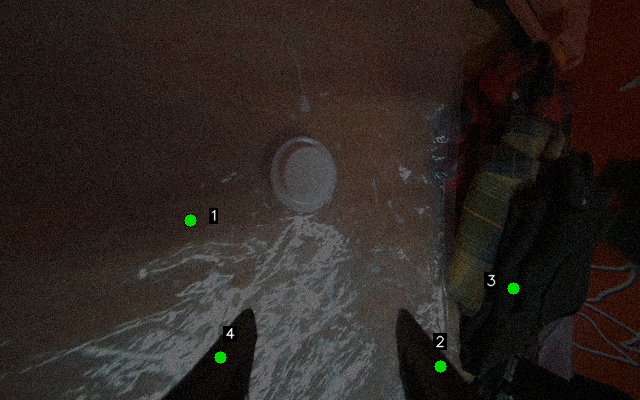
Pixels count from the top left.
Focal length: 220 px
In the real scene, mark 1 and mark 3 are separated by 31.0 cm, point to point.
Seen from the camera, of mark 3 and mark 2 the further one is mark 3.
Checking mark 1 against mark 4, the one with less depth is mark 4.
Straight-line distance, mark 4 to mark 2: 6.7 cm.
